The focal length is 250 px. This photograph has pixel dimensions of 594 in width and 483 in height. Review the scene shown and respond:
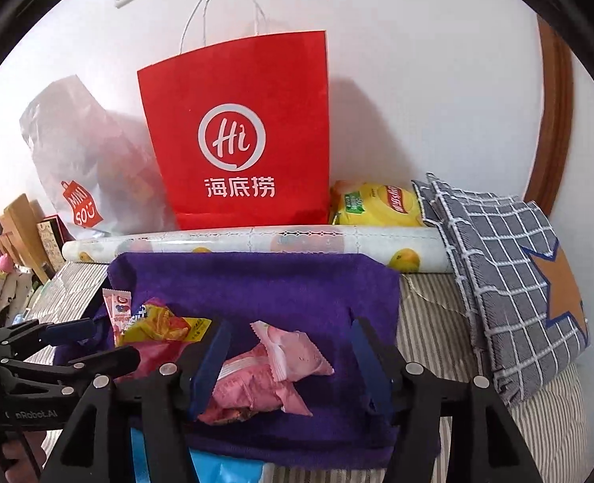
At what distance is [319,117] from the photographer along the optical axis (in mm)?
231

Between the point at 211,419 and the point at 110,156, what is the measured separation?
0.35 m

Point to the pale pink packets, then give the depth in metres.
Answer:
[271, 375], 0.147 metres

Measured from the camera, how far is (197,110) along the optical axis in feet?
0.78

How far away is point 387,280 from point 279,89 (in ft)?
0.75

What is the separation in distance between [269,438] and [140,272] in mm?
266

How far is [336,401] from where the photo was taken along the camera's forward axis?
169mm

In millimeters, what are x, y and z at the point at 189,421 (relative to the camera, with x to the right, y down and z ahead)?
(-33, 55, 55)

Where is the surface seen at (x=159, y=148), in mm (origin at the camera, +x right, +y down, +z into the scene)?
(-180, -126, 269)

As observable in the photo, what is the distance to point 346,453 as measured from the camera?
0.11 m

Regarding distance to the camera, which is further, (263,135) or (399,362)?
(263,135)

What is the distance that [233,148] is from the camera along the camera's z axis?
0.27 metres

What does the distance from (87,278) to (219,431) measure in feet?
1.13

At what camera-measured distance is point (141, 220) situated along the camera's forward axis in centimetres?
32.4

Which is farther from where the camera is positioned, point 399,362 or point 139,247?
point 139,247

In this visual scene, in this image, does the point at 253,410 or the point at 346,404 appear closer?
the point at 253,410

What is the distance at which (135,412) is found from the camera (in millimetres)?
53

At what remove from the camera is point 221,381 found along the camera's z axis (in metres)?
0.14
